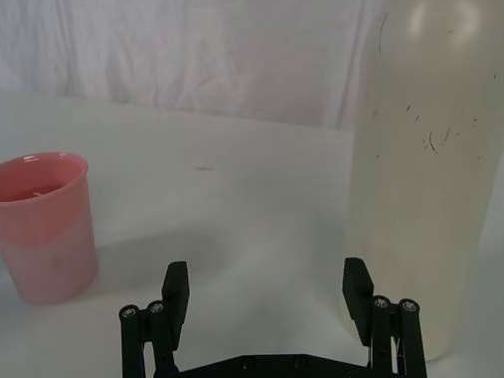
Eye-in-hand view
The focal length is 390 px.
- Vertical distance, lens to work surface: 19.7 cm.
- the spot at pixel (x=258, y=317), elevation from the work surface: 0.0 cm.
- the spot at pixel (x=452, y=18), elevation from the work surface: 18.0 cm.
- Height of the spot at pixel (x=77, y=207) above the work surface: 6.6 cm.
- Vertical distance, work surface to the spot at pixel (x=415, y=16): 18.1 cm.
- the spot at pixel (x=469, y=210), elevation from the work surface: 10.0 cm.
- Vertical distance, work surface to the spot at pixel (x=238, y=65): 6.2 cm.
